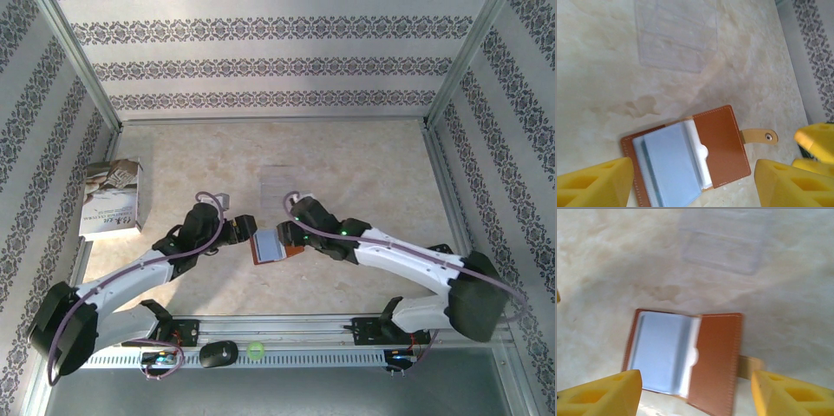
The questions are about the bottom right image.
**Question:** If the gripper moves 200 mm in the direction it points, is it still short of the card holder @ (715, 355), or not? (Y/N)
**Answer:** N.

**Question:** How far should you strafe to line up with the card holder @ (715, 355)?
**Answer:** Right: 2.0 cm.

